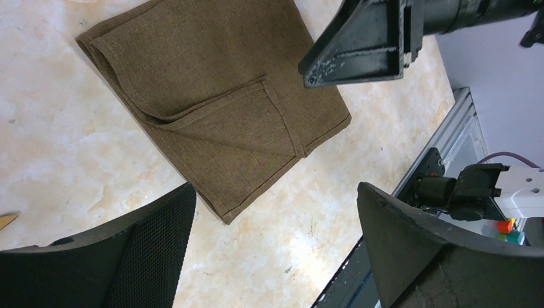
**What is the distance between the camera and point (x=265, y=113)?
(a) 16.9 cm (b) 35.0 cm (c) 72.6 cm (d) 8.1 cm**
b

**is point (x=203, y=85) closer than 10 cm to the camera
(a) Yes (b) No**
b

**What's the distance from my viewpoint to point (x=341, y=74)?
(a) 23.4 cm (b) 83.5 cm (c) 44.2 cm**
a

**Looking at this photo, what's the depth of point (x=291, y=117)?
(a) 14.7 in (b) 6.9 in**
a

